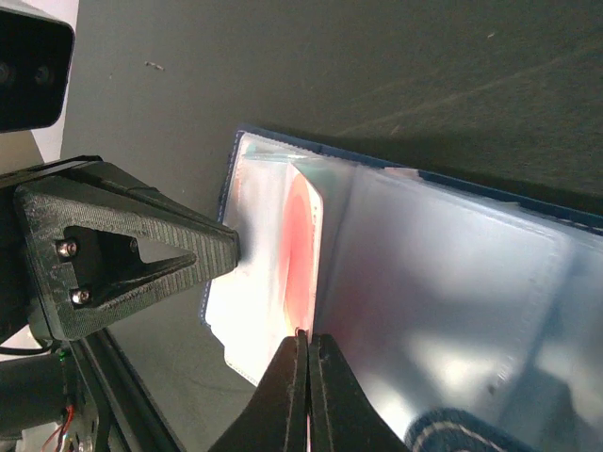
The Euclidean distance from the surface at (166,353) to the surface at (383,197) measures 0.181m.
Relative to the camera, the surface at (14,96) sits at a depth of 0.137m.
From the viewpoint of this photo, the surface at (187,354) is 0.208m away.
